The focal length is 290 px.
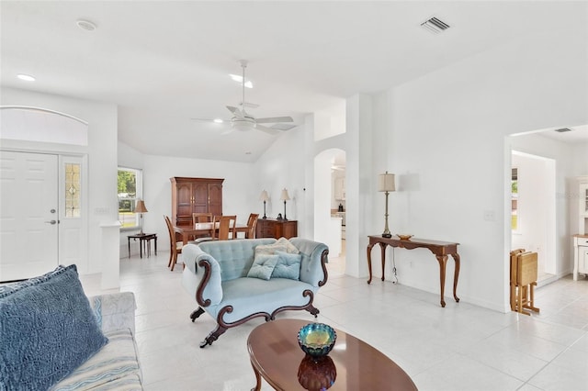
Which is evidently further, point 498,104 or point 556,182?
point 556,182

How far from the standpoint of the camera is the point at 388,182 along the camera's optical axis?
14.8 ft

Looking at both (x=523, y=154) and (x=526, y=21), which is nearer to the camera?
(x=526, y=21)

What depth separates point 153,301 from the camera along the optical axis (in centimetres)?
388

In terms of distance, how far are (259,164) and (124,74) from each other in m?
5.23

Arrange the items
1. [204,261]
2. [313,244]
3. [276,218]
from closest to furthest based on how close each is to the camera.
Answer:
1. [204,261]
2. [313,244]
3. [276,218]

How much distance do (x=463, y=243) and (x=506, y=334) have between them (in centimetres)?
128

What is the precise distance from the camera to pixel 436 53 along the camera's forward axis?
3705mm

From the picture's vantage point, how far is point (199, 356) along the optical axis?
8.26 ft

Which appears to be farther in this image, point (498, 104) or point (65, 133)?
point (65, 133)

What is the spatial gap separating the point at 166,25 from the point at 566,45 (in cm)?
417

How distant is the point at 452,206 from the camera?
409cm

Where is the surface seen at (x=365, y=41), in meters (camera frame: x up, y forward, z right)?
(1.77, 3.39, 0.82)

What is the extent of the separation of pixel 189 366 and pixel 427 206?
3681 mm

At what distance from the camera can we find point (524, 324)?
318 cm

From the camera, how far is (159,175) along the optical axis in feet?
26.2

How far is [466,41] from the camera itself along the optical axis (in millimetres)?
3412

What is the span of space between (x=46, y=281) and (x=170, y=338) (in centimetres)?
153

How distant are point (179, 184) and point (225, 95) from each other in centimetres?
343

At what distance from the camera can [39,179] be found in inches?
195

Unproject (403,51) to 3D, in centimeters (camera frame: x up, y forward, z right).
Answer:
(178, 366, 136)

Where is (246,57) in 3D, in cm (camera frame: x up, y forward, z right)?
(175, 373, -60)

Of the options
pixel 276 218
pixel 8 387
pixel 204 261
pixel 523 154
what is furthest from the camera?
pixel 276 218
